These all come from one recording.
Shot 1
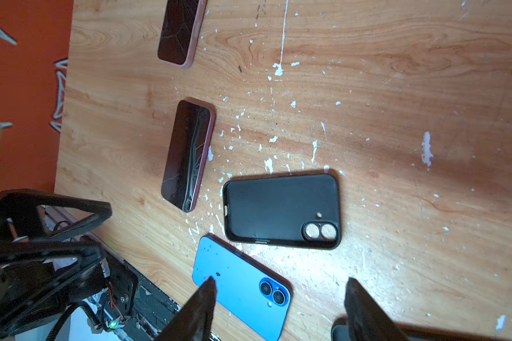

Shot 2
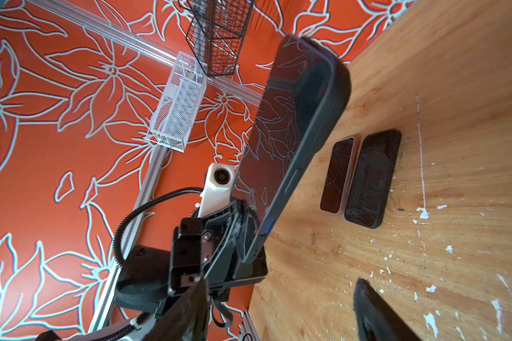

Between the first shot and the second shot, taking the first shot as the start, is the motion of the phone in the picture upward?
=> Yes
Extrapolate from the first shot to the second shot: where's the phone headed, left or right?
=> Right
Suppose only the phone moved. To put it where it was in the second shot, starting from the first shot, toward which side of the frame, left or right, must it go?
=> Right
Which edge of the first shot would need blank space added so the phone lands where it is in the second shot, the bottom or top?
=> Bottom
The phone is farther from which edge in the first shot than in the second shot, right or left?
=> Right
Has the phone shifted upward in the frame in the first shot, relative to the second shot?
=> No
